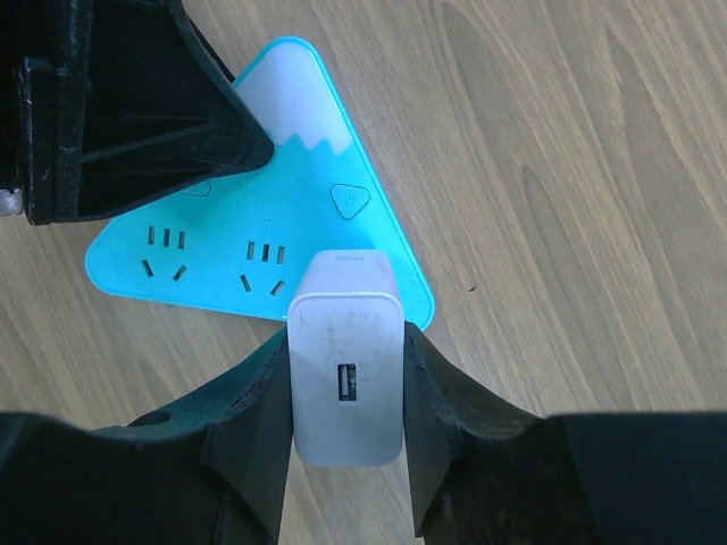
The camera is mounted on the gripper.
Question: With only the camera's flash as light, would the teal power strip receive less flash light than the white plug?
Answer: yes

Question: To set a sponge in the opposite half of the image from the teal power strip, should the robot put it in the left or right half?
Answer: right

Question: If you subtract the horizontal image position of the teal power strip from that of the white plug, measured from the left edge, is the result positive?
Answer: yes

